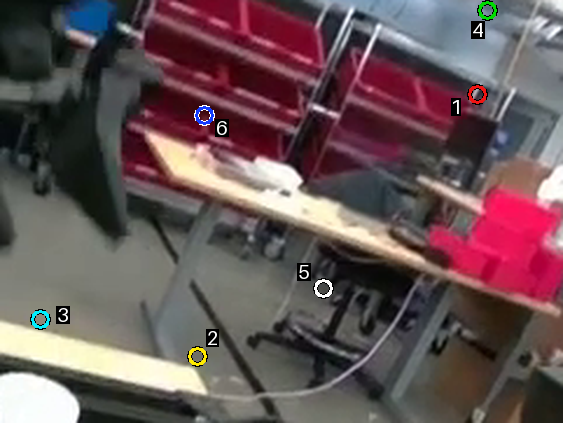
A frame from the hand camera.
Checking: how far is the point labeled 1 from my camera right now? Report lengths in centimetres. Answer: 558 cm
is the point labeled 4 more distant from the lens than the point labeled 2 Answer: Yes
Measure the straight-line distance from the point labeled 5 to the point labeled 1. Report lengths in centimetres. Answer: 206 cm
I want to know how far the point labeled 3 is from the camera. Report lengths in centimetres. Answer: 285 cm
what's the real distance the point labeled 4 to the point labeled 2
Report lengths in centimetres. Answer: 362 cm
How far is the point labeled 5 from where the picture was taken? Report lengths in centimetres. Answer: 438 cm
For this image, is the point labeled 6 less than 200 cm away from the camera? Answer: No
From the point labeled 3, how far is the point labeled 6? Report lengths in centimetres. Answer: 207 cm
